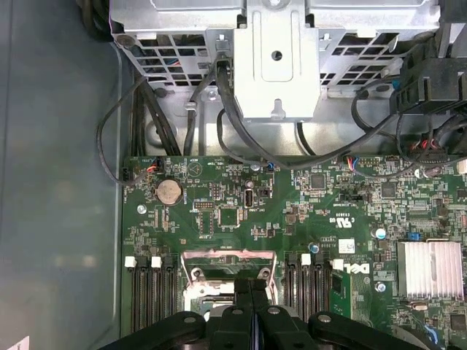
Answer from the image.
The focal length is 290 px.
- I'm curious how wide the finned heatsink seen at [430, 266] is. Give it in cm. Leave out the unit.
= 4.7
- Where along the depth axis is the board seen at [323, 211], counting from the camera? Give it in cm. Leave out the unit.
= 23.8
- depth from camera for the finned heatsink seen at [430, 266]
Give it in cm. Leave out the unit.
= 22.5
